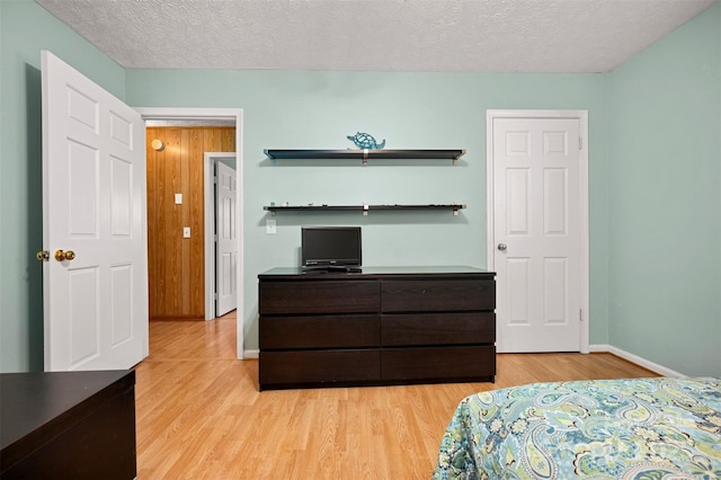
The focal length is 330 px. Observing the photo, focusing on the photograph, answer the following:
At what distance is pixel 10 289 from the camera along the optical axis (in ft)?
6.25

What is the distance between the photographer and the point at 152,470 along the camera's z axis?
4.90 feet

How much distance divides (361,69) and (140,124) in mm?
1946

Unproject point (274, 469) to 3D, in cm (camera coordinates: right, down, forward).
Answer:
(-39, 103, 150)

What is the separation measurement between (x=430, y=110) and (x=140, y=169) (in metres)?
2.56

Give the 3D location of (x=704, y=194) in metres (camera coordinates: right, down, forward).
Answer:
(2.25, -0.30, 2.18)

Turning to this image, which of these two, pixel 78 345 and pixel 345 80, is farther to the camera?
pixel 345 80

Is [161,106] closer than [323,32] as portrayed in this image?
No

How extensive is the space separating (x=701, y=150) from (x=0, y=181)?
14.1 ft

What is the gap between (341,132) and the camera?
293 centimetres

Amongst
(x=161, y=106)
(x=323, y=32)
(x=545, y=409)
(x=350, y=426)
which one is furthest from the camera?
(x=161, y=106)

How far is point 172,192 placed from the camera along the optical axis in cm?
427

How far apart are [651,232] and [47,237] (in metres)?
4.07

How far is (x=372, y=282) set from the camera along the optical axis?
234 cm

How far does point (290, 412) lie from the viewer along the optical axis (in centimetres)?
200

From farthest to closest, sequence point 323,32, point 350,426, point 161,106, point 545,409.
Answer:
point 161,106, point 323,32, point 350,426, point 545,409

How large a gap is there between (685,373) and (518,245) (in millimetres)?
1381

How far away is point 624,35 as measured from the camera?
2441mm

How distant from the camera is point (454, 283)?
2.38m

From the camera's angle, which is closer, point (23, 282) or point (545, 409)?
point (545, 409)

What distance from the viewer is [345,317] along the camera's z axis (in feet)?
7.59

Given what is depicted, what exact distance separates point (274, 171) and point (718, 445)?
9.38ft

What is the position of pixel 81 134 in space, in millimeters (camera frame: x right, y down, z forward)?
(-1794, -678, 2145)
